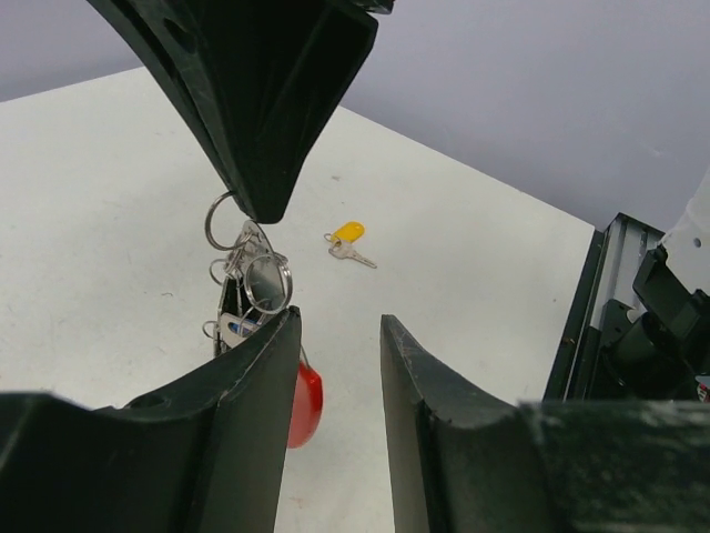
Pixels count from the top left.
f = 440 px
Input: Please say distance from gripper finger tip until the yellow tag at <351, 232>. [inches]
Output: Approx. 13.5 inches.
